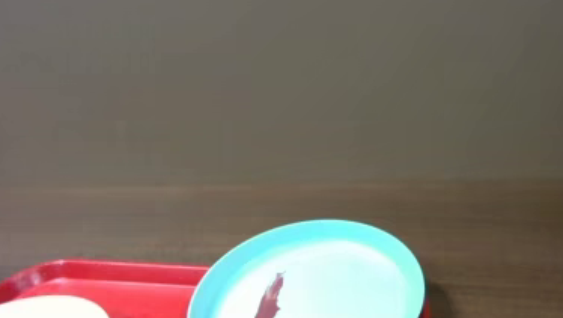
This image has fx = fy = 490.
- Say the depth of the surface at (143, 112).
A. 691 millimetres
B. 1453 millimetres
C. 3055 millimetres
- A
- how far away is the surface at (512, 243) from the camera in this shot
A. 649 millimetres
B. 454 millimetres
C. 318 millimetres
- B
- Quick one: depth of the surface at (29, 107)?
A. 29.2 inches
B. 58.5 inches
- A
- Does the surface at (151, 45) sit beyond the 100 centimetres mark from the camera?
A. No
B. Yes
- A
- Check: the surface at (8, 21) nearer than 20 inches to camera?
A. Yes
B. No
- B
